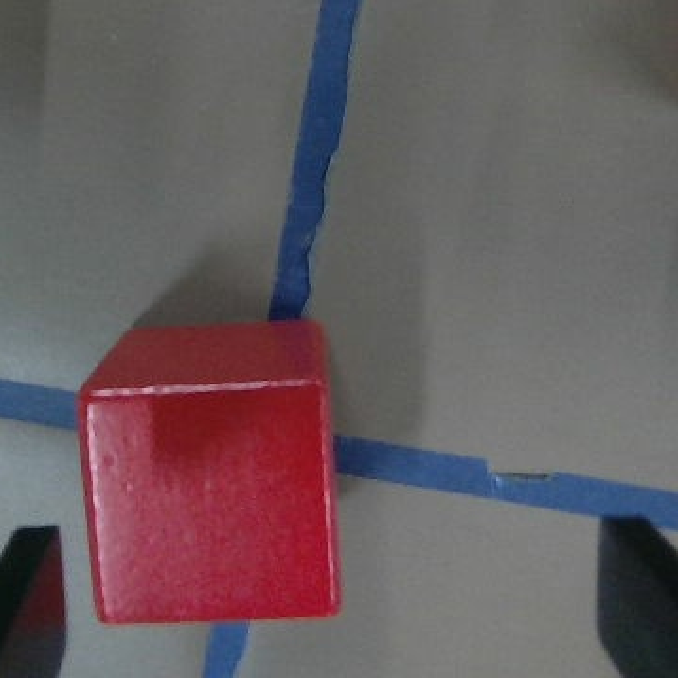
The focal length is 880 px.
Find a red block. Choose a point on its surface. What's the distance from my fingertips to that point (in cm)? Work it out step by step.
Where the fingertips would meet: at (324, 543), depth ≈ 16.0 cm
Red block: at (203, 421), depth ≈ 17.1 cm
Ahead = object depth − fingertip depth = 17.1 − 16.0 = 1.1 cm
Right of the fingertips ≈ -2.3 cm
Down from the fingertips ≈ -2.0 cm
Total distance = √(ahead² + right² + down²) = √(1.1² + (-2.3)² + (-2.0)²) = 3.2 cm
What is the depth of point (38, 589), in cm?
13.2
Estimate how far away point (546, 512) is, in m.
0.22
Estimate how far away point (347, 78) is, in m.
0.21
